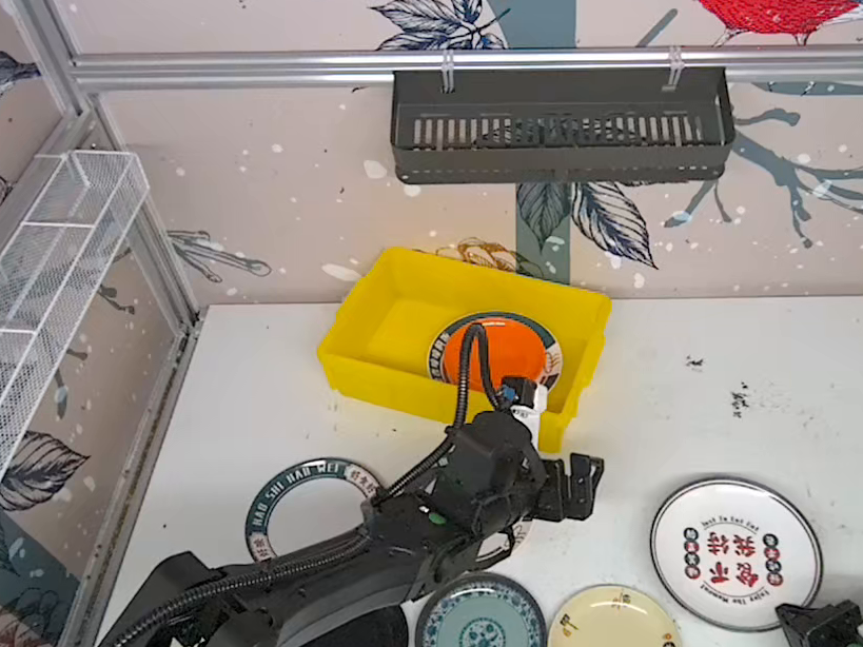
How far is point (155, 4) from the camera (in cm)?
92.6
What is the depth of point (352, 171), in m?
1.110
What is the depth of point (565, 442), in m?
1.074
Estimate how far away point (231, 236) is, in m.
1.197
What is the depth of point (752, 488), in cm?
96.5
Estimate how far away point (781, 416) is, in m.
1.116
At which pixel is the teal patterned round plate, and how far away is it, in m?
(483, 635), 0.890 m
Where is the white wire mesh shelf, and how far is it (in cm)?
(20, 305), 82.3 cm
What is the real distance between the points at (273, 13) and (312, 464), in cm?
57.2
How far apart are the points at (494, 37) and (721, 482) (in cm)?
63.7
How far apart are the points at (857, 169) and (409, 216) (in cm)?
66.7
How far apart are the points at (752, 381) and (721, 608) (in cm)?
39.0
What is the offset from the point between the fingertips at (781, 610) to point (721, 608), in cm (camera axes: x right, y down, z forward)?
-6.8, -0.2, 0.0
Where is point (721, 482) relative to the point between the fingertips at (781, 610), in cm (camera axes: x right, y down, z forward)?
-3.9, -13.1, 10.8
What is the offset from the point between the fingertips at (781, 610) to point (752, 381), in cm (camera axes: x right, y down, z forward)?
5.3, -25.7, 27.0
